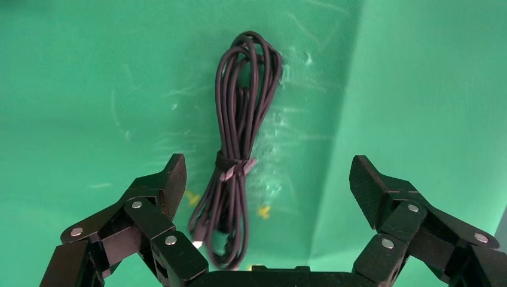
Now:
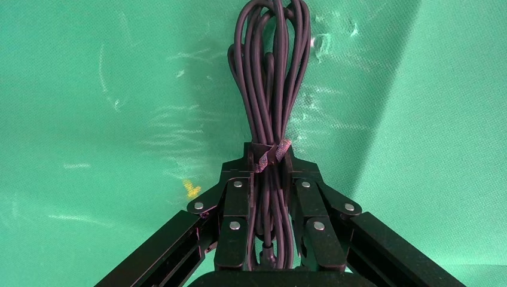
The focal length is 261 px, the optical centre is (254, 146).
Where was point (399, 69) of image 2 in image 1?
[348, 87]
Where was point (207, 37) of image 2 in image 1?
[192, 76]
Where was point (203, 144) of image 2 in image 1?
[197, 161]
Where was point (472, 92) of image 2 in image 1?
[412, 100]
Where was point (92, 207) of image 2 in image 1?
hidden
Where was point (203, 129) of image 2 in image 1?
[196, 149]
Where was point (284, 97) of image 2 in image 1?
[253, 120]
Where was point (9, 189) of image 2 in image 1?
[50, 207]
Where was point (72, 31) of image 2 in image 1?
[89, 81]
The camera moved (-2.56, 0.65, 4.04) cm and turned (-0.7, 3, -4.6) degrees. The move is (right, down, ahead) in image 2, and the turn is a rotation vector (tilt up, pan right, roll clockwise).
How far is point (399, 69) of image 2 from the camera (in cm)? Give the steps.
Same point in image 1: (348, 87)
Lens distortion: small
With the camera's turn undone = (348, 87) rotated by (0.7, -3, 4.6) degrees = (338, 92)
Parallax in x = 338 - 399 = -61 px
Pixels from centre = 338 - 254 = 84 px
Depth = (focal length * move right - pixels from centre * move ahead) / parallax = (261 * (-2.56) - 84 * 4.04) / (-61) = (-668.16 - 339.36) / (-61) = -1007.52 / (-61) = 16.5 cm
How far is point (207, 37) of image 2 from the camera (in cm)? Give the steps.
Same point in image 1: (192, 76)
Lens distortion: small
With the camera's turn undone = (192, 76) rotated by (0.7, -3, 4.6) degrees = (183, 66)
Parallax in y = 66 - 37 = 29 px
Pixels from centre = 66 - 146 = -80 px
Depth = (focal length * move down - pixels from centre * move ahead) / parallax = (261 * 0.65 - (-80) * 4.04) / 29 = (169.65 - (-323.2)) / 29 = 492.85 / 29 = 17.0 cm
